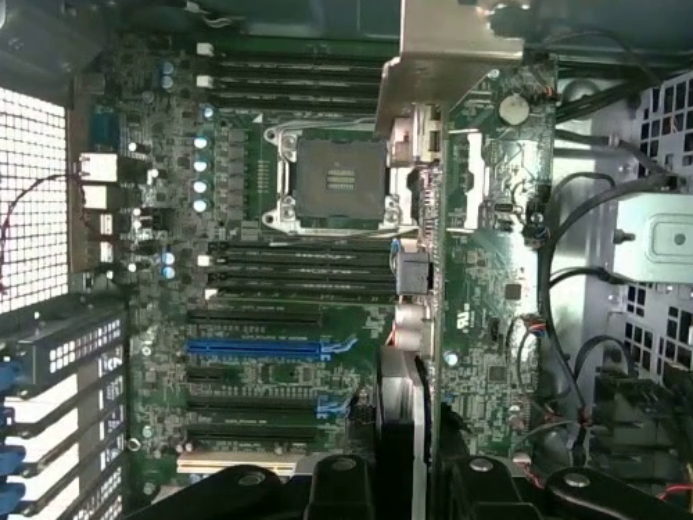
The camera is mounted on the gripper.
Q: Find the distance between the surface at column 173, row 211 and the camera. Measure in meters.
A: Its depth is about 0.37 meters.
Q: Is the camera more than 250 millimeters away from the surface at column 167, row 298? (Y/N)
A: Y.
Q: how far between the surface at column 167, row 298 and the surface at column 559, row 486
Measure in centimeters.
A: Around 32 centimeters.
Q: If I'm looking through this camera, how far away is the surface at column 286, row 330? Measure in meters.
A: 0.38 meters or so.
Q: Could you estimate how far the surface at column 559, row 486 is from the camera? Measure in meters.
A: It's 0.10 meters away.
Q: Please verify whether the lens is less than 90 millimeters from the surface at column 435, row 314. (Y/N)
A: N.
